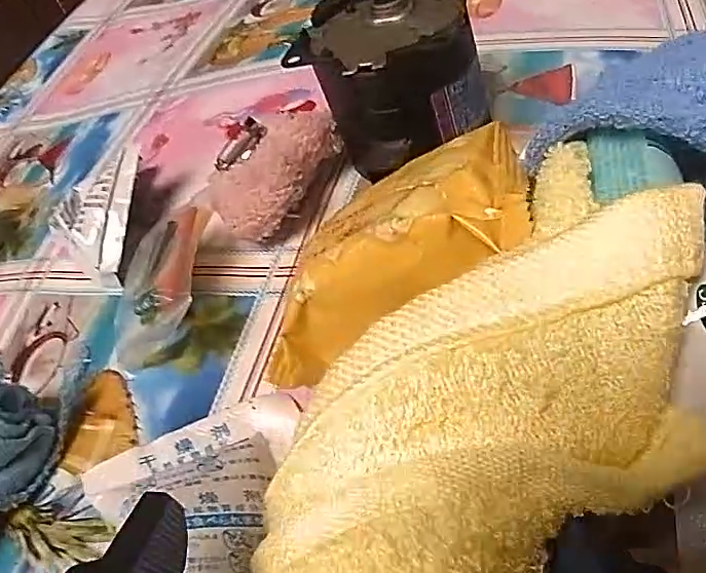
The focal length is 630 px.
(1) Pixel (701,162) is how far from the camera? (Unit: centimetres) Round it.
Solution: 14
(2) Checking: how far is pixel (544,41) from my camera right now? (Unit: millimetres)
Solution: 278
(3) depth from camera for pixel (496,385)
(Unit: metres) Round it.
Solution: 0.11
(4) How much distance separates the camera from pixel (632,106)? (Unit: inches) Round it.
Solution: 6
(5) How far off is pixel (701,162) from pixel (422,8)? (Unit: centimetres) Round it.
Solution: 12
